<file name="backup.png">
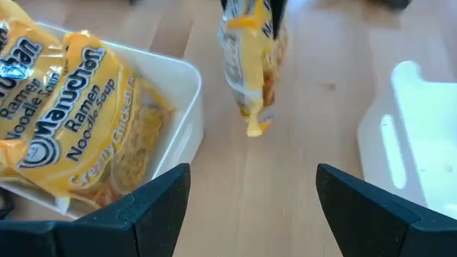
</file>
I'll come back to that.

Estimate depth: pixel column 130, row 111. Around 199mm.
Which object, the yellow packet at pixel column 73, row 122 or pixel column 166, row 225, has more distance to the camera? The yellow packet at pixel column 73, row 122.
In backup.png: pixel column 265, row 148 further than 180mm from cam Yep.
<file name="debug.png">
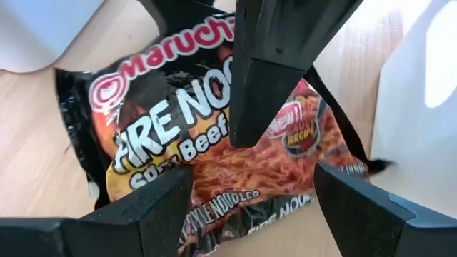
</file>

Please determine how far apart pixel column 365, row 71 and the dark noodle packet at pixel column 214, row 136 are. Around 144mm.
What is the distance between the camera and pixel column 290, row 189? Around 117mm.
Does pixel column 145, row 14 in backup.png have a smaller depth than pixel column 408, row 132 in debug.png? Nope.
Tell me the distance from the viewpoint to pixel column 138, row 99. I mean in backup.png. Around 207mm.
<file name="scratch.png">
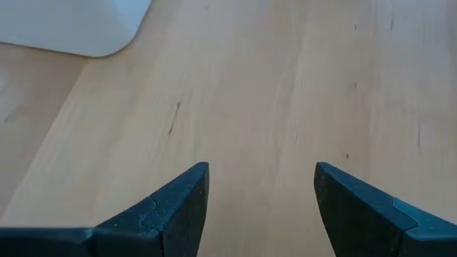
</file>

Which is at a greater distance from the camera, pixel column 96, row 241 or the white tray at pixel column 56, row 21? The white tray at pixel column 56, row 21.
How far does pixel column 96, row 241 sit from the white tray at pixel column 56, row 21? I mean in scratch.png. Around 164mm.
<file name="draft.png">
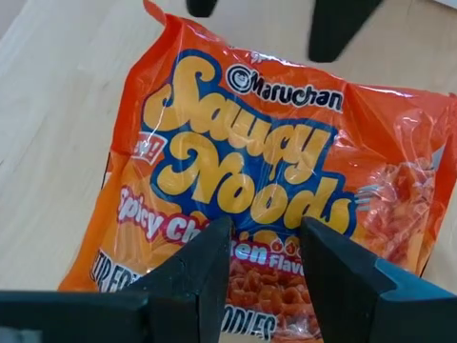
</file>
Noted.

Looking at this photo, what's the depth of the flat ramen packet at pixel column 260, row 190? Around 102mm.
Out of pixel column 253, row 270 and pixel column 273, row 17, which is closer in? Pixel column 253, row 270.
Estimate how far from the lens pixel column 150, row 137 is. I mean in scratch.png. Around 164mm.
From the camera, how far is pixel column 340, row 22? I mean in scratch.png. Around 189mm.
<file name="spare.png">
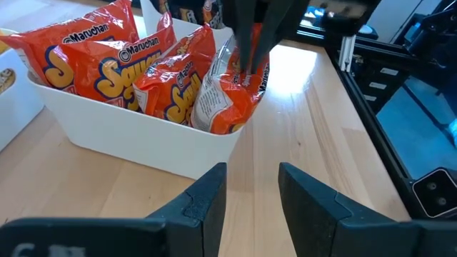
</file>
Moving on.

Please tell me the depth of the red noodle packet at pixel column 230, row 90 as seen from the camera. Around 176mm.
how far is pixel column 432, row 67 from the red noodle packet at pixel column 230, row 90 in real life Around 696mm.
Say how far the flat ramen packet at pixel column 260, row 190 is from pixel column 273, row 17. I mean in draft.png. Around 113mm.
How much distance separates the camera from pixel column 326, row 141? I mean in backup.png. Around 245mm.
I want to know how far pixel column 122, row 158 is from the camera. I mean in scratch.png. Around 159mm.
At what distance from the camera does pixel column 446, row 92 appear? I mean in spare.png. Around 2332mm.
